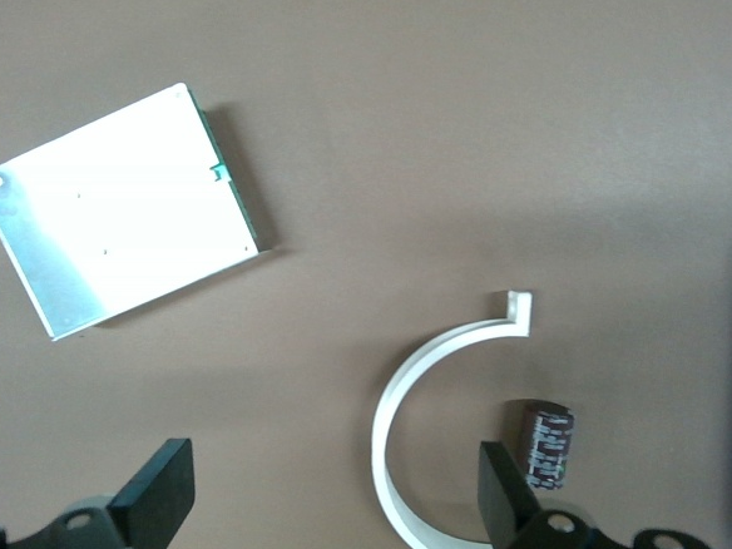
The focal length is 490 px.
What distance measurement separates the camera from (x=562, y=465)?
285 mm

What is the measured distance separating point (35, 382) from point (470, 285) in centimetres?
29.1

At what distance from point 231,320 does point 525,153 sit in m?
0.210

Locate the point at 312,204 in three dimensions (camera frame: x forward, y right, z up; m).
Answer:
(0.300, -0.033, 0.043)

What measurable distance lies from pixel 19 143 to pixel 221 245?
0.154 meters

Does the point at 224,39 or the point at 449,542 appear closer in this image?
the point at 224,39

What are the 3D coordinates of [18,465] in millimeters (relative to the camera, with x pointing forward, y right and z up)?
(323, -235, -129)

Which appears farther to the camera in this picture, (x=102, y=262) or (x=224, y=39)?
(x=224, y=39)

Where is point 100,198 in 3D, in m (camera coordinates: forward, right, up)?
(0.262, -0.144, 0.041)

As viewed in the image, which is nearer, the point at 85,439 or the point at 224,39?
the point at 224,39

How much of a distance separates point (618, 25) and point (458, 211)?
142 millimetres

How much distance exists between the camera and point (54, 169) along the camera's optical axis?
260mm

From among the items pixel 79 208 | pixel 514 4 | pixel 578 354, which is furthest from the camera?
pixel 578 354

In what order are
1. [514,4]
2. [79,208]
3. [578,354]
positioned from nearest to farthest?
[79,208] → [514,4] → [578,354]

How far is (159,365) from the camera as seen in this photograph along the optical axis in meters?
0.313

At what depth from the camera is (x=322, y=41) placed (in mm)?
290

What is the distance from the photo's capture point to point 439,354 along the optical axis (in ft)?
0.928

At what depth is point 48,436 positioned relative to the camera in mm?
320

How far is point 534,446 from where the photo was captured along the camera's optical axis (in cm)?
28.5

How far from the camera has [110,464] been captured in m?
0.322

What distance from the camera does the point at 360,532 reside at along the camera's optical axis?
0.323m

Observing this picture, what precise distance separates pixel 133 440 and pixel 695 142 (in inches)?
15.82

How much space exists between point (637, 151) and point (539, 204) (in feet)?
0.217
